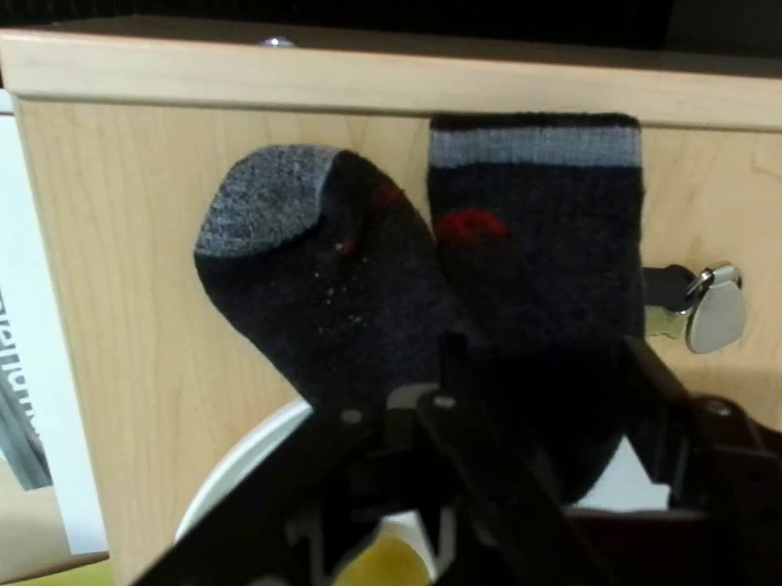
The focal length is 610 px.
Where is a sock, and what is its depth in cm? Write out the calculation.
Pixel: (407, 293)
Endpoints: (257, 349), (408, 200)
Size in the image = √((408 - 257)² + (349 - 200)²) = 212 px
Actual size ≈ 7.2 cm
Distance from the camera = focal length · actual size / size in the image = 610 · 7.2 / 212 = 20.7 cm
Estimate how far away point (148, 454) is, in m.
0.255
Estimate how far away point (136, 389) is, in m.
0.240
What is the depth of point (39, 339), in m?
0.256
